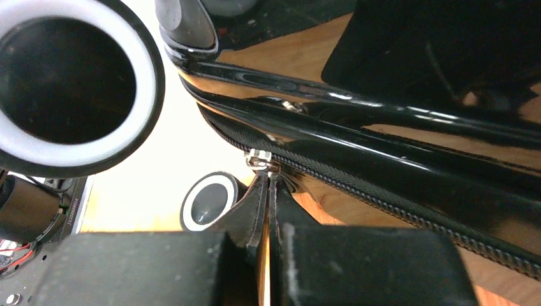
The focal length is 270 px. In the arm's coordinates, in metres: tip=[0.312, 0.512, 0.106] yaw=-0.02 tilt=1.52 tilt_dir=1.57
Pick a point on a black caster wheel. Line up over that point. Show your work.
Black caster wheel: at (219, 190)
Spot straight below the gripper: (256, 184)
Gap right in the image: about -0.045 m
Gap up in the image: about 0.023 m (as if seen from straight overhead; perspective puts the point's pixel below the landing spot)
Image right, in the arm's axes = (cos(yaw), sin(yaw)) = (cos(-0.02), sin(-0.02)) = (1.000, -0.020)
Image up, in the arm's axes = (-sin(yaw), cos(yaw)) = (0.020, 1.000)
Move = gap right * image right + gap up * image up = -0.045 * (1.000, -0.020) + 0.023 * (0.020, 1.000) = (-0.045, 0.024) m
Target = tip + move = (0.312, 0.512) + (-0.045, 0.024) = (0.267, 0.536) m
Distance to move = sqrt((-0.045)^2 + 0.024^2) = 0.051 m
Lined up before the move (within 0.02 m)? 0.051 >= 0.02, so no
